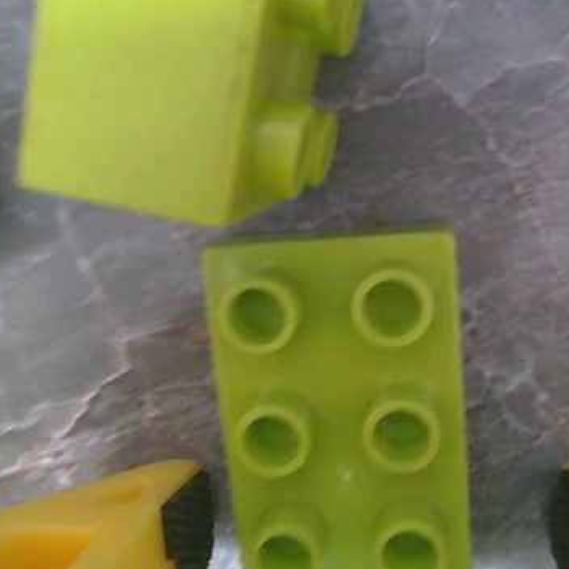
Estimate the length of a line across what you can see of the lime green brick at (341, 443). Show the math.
Real span ≈ 3.1 cm
Opposite edges: (226, 449), (463, 437)
Span in pixels = √((463 - 226)² + (449 - 437)²) = 237 px
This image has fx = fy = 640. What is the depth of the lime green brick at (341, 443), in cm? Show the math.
Depth = focal length · real span / span in pixels = 640 · 3.1 / 237 = 8.4 cm
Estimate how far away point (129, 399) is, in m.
0.094
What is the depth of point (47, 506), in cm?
7.5
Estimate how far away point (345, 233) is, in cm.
8.2
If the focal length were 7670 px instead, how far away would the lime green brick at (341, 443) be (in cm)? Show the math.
Depth = focal length · real span / span in pixels = 7670 · 3.1 / 237 = 100.3 cm
